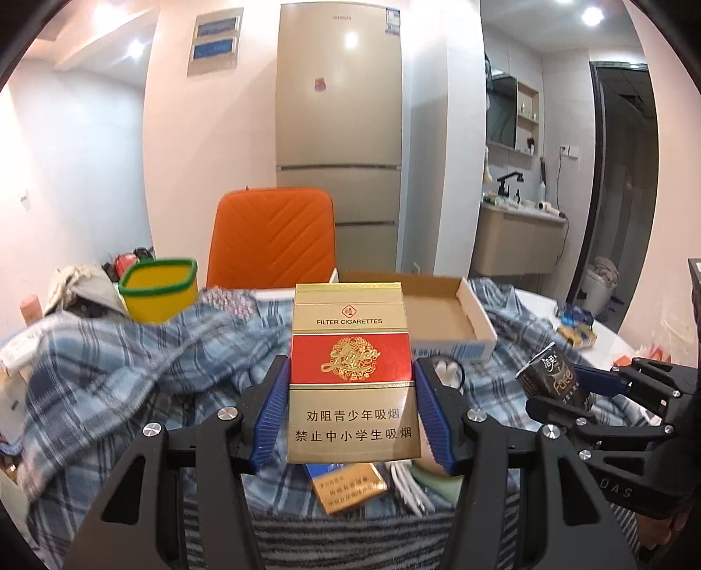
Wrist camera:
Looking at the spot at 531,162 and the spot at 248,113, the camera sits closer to the spot at 248,113.
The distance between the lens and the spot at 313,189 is 26 inches.
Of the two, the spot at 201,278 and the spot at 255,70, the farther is the spot at 201,278.
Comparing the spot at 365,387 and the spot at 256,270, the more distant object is the spot at 256,270.
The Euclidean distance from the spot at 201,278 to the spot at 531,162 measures 102 inches.
